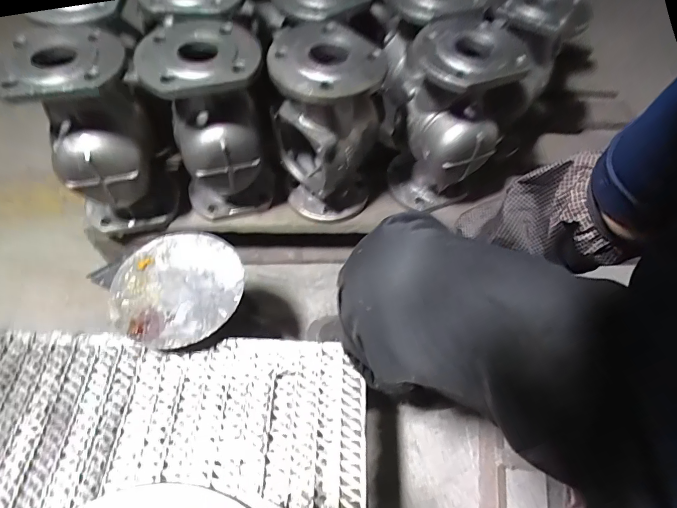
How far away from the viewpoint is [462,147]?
58.5 cm

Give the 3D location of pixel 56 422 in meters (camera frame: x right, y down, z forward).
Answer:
(-0.333, 0.198, 0.455)

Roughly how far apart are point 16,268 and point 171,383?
517mm

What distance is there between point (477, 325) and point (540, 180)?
179mm

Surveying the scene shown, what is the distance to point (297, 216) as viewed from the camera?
71.8 centimetres

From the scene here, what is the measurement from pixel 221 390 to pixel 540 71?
0.707 metres

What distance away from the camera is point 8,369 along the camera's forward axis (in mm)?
480

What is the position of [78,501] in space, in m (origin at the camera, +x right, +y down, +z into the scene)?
(-0.278, 0.264, 0.413)

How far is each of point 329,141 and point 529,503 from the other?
636 millimetres

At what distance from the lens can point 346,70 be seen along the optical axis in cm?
48.5

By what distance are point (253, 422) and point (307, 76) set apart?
16.50 inches

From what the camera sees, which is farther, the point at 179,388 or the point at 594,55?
the point at 594,55

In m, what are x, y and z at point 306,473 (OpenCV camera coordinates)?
(-0.036, 0.247, 0.434)

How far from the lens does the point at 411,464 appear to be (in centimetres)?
62.3

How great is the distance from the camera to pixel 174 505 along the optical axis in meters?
0.184

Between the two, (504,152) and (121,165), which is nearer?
(121,165)

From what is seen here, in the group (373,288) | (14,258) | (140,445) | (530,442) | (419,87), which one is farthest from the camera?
(14,258)

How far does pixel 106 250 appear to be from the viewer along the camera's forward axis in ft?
2.353

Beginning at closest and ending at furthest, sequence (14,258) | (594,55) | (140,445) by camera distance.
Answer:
(140,445)
(14,258)
(594,55)

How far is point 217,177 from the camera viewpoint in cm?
59.6

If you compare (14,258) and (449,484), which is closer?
(449,484)

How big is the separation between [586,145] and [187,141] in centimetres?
85.4

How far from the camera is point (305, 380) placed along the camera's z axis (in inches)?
19.34
